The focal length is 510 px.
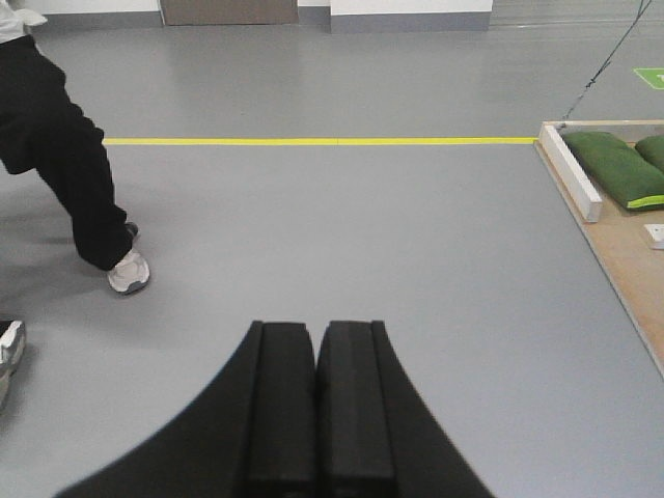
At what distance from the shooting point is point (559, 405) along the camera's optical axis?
41.91 inches

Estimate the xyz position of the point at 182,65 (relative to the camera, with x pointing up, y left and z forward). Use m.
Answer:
(0.894, 0.775, 2.879)

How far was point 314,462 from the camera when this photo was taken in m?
0.090

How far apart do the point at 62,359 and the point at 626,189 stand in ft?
5.324

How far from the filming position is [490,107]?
7.362 ft

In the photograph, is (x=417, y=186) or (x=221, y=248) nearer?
(x=221, y=248)

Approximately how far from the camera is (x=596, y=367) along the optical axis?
1134 mm

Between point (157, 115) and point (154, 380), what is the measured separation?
1.508 m

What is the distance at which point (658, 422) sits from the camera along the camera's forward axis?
1.019 meters

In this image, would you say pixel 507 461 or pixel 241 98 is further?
pixel 241 98

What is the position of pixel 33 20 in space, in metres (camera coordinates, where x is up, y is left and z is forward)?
(0.559, 0.780, 1.400)

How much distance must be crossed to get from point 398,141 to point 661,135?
2.953 feet

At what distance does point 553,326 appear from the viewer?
1235mm

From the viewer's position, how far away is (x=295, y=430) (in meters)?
0.097

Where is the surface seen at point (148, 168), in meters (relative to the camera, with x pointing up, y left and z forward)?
(0.217, 0.656, 1.962)

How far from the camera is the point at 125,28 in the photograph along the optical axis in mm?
3522

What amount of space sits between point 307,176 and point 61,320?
91.2 centimetres

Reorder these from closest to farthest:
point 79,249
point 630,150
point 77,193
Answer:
point 77,193 → point 79,249 → point 630,150

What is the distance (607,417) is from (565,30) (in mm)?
2646

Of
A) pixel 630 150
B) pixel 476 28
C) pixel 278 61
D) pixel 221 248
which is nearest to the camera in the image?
pixel 221 248

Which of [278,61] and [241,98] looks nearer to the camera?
[241,98]

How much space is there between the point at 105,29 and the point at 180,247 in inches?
104.68

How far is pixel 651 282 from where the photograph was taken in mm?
1311
